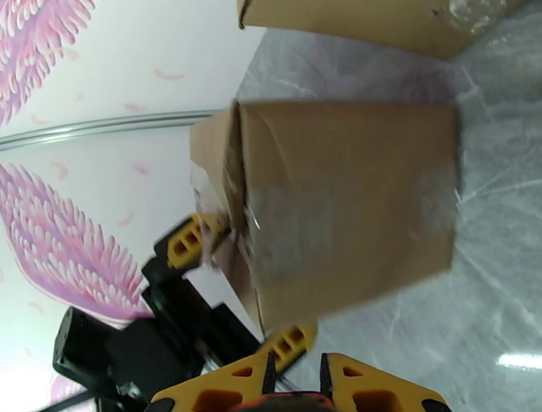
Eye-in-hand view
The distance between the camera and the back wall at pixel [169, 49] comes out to 57.2 centimeters.
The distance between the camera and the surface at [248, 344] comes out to 25.8 centimeters.
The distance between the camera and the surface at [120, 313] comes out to 73.8 centimeters.
